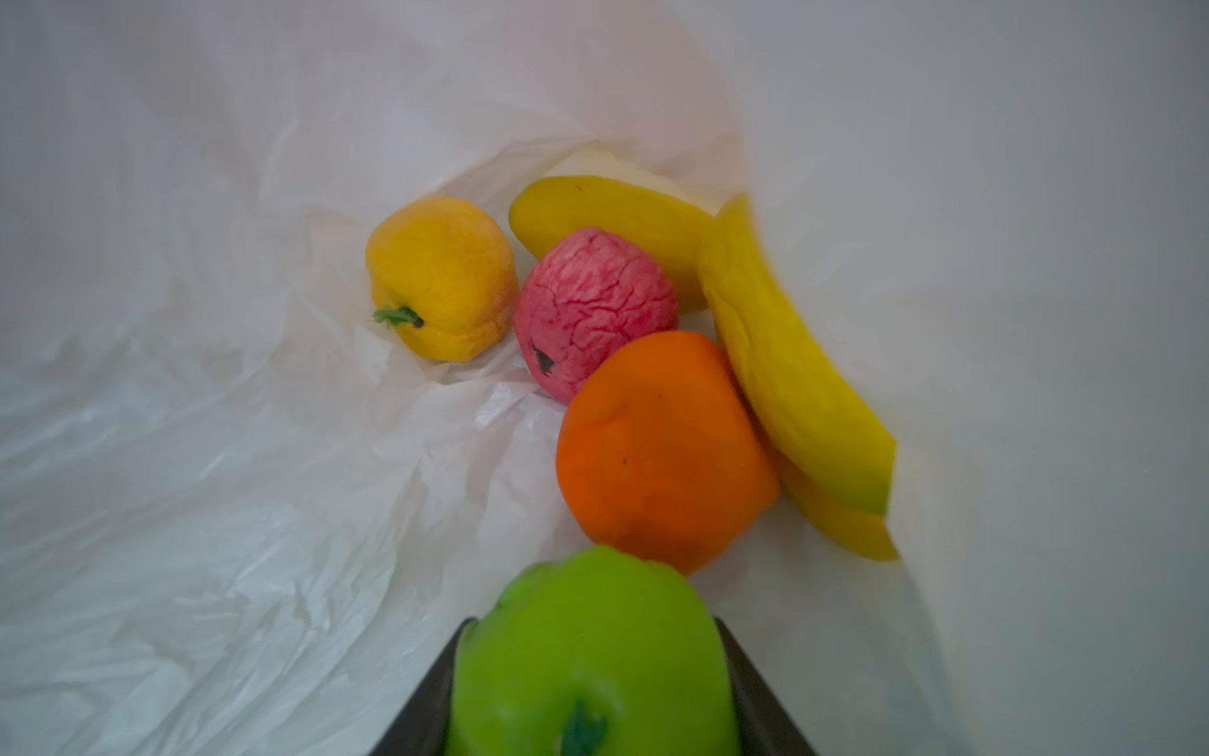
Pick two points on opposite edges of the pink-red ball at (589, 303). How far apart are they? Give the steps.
Real size ≈ 6.0 cm
Endpoints: (522, 351), (654, 259)
Apparent size = √((654 − 522)² + (351 − 259)²) = 161 px
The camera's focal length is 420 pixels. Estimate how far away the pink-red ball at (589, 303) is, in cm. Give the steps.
Distance from the camera = focal length × real size ÷ apparent size = 420 × 6.0 ÷ 161 = 15.7 cm
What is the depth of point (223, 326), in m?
0.218
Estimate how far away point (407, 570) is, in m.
0.160
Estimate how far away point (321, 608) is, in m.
0.151
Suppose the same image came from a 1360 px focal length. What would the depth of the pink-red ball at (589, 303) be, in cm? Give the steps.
Distance from the camera = focal length × real size ÷ apparent size = 1360 × 6.0 ÷ 161 = 50.7 cm
